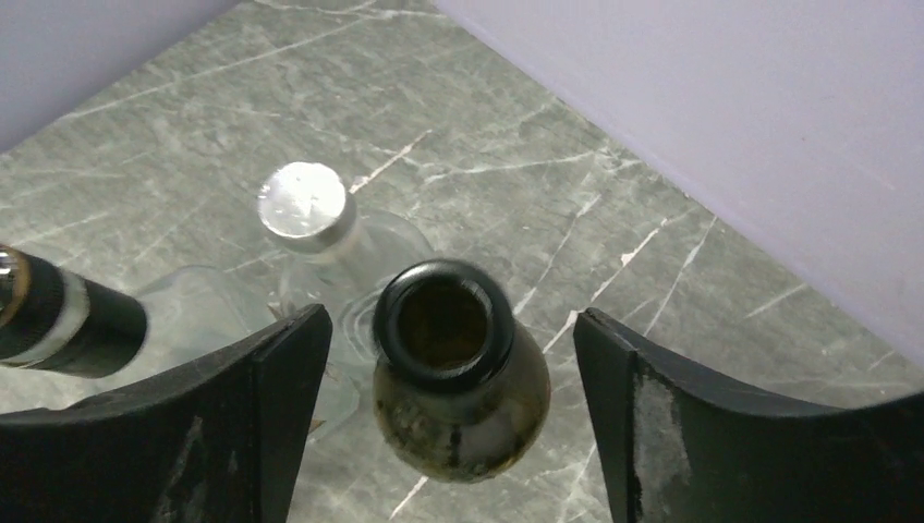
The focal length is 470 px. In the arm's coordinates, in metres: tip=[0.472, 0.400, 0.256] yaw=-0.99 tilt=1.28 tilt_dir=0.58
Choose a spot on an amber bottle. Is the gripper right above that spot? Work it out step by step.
Amber bottle: pixel (470, 413)
Where the gripper would land: (463, 405)
Offset right in the image ≈ 0.006 m
Offset up in the image ≈ -0.028 m
Image right, in the arm's axes = (cos(yaw), sin(yaw)) = (cos(-0.99), sin(-0.99)) = (0.549, -0.836)
Image up, in the arm's axes = (-sin(yaw), cos(yaw)) = (0.836, 0.549)
Move = offset right · image right + offset up · image up = 0.006 · (0.549, -0.836) + (-0.028) · (0.836, 0.549) = (-0.020, -0.020) m
Goal = tip + move = (0.472, 0.400) + (-0.020, -0.020) = (0.452, 0.380) m
Distance to move = √((-0.020)² + (-0.020)²) = 0.028 m
Lined up (within 0.02 m)? 0.028 ≥ 0.02, so no
